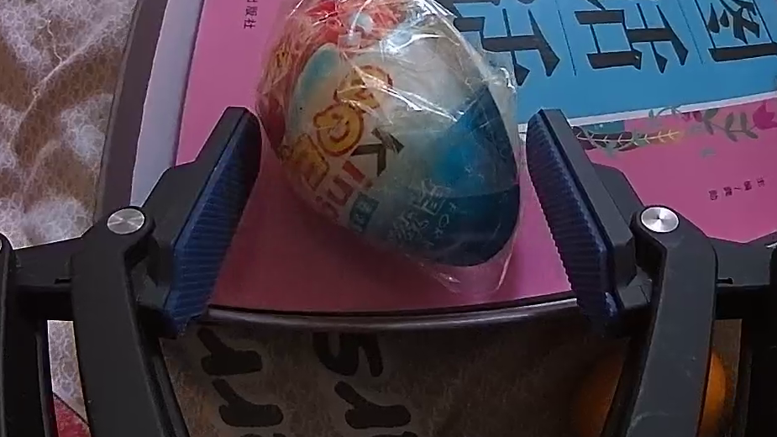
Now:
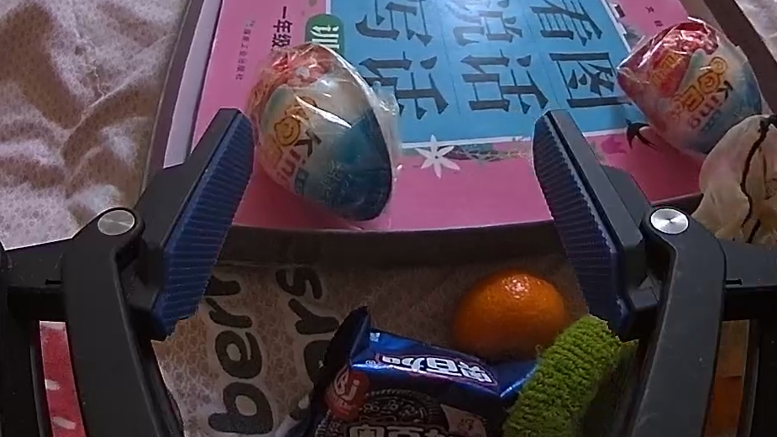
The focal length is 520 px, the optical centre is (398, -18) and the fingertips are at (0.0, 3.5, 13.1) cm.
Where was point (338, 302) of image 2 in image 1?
[408, 380]
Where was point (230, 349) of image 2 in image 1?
out of view
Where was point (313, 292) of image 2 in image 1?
[370, 367]
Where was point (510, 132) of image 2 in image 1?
[645, 102]
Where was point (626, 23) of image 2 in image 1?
out of view
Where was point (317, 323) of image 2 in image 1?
[377, 415]
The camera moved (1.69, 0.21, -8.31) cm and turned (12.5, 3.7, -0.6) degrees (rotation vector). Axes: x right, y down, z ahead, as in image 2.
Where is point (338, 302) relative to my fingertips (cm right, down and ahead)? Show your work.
In image 1: (408, 380)
Lens distortion: too large to triangulate
Depth by eye ≈ 15.8 cm
Right of the camera ≈ -2.1 cm
Down from the camera ≈ 11.3 cm
Offset = (right, down, depth) − fingertips = (-2.1, 11.3, 15.8) − (0.0, 3.5, 13.1) = (-2.1, 7.8, 2.7) cm
If I closed now, would that point be between the fingertips? no
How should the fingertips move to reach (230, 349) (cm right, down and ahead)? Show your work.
In image 1: out of view, so can't triangulate
Depth by eye ≈ 13.4 cm
Right of the camera ≈ -5.6 cm
Down from the camera ≈ 12.1 cm
Offset = (right, down, depth) − fingertips = (-5.6, 12.1, 13.4) − (0.0, 3.5, 13.1) = (-5.6, 8.6, 0.3) cm
If I closed now, would that point be between the fingertips? no
